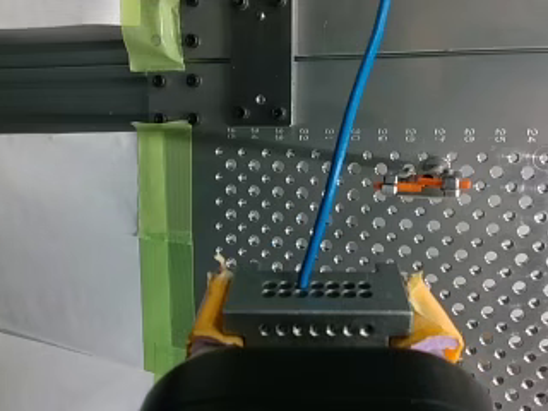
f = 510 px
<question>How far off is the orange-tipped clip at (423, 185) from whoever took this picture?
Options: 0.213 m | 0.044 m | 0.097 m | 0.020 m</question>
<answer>0.213 m</answer>
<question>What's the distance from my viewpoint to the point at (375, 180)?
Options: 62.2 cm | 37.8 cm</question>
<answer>37.8 cm</answer>
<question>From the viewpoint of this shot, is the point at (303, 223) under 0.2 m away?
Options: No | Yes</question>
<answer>No</answer>
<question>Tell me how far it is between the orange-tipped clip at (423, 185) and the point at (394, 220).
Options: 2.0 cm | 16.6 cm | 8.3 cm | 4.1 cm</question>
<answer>16.6 cm</answer>
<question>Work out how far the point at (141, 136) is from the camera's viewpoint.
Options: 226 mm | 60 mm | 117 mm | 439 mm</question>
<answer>439 mm</answer>
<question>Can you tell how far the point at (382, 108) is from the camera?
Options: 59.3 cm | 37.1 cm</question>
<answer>37.1 cm</answer>
